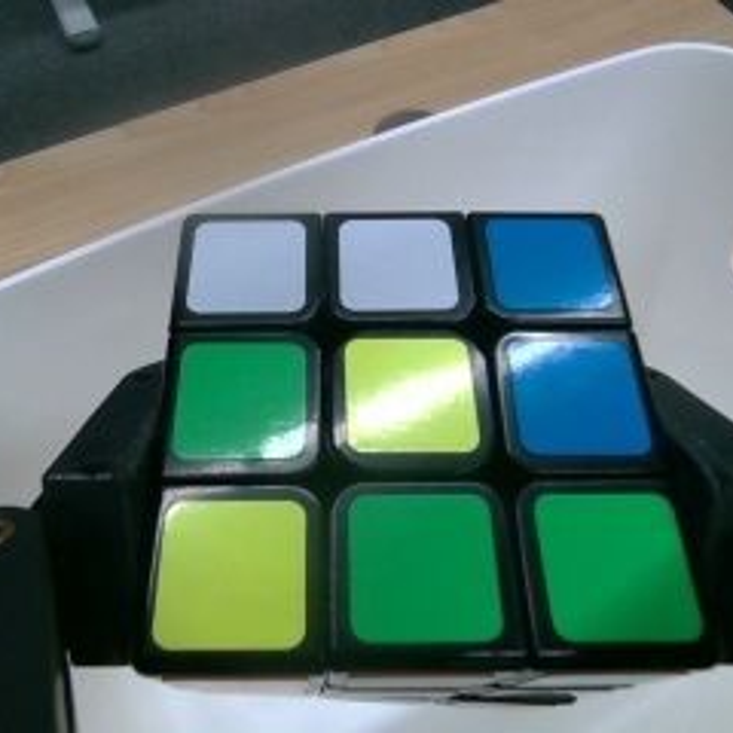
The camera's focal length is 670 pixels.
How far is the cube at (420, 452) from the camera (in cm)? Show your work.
Actual span ≈ 5.9 cm
Edge pixels: (163, 452), (664, 452)
Apparent span = 664 - 163 = 501 px
Depth = focal length * actual span / apparent span = 670 * 5.9 / 501 = 7.9 cm
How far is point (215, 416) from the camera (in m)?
0.080
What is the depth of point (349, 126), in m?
0.380
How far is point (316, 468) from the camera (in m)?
0.077
